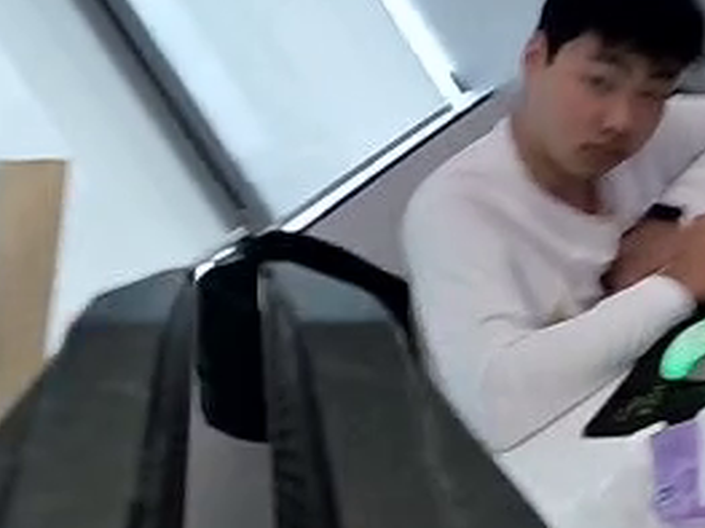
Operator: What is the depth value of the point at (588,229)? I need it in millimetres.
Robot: 1184 millimetres.
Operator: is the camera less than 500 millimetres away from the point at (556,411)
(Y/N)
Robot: N.
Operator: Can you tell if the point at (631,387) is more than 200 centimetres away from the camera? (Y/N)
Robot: N.
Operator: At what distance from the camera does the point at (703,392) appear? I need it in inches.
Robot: 32.4 inches.
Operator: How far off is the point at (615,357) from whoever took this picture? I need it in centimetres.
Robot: 94.5 centimetres.
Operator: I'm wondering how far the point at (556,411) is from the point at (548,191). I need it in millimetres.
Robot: 356 millimetres.
